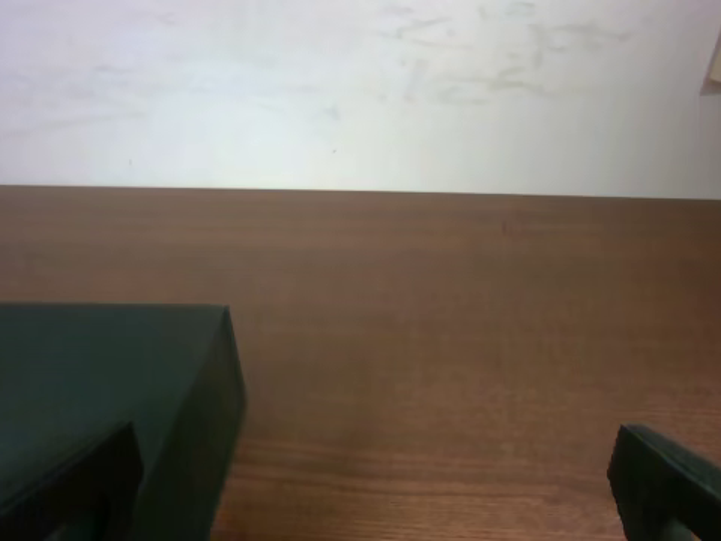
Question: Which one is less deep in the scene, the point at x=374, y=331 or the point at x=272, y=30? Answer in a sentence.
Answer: In the comparison between the point at x=374, y=331 and the point at x=272, y=30, the closer to the camera is the point at x=374, y=331.

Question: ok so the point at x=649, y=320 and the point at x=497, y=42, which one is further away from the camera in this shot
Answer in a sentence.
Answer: Of the point at x=649, y=320 and the point at x=497, y=42, the more remote from the camera is the point at x=497, y=42.

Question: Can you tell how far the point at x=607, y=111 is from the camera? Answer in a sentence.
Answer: The z-distance from the camera to the point at x=607, y=111 is 56.7 cm.

